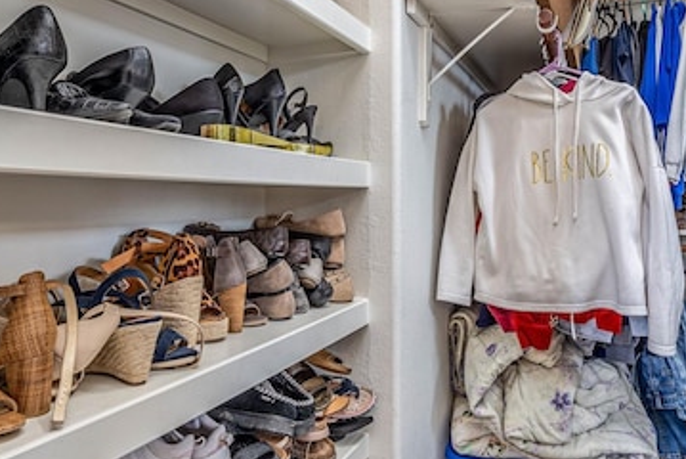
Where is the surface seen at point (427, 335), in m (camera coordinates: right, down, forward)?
(0.22, 0.27, 1.51)

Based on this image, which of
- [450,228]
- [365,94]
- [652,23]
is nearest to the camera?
[365,94]

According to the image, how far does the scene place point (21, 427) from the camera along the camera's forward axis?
0.59 m

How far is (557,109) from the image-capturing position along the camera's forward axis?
1443 millimetres

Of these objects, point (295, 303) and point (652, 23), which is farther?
point (652, 23)

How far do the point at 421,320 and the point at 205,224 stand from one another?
619 millimetres

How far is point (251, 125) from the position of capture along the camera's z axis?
1.10m

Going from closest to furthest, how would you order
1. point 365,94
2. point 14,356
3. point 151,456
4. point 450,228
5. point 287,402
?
point 14,356 → point 151,456 → point 287,402 → point 365,94 → point 450,228

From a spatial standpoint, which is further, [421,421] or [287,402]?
[421,421]

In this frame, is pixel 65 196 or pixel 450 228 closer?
pixel 65 196

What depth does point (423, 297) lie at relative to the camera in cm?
149

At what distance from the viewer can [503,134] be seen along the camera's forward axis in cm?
152

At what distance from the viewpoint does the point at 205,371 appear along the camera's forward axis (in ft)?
2.57

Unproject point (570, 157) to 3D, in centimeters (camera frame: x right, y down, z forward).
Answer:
(57, -18, 143)

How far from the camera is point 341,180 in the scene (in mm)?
1177

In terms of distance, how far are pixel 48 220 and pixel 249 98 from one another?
1.41 feet

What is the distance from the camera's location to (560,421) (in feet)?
4.73

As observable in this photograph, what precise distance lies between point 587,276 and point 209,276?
0.92 metres

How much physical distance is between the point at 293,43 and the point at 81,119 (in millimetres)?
816

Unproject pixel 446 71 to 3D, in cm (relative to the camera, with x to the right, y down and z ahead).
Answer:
(28, -43, 155)

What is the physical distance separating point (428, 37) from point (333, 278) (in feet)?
2.17

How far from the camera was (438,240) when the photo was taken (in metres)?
1.63

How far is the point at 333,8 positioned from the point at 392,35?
0.19 m
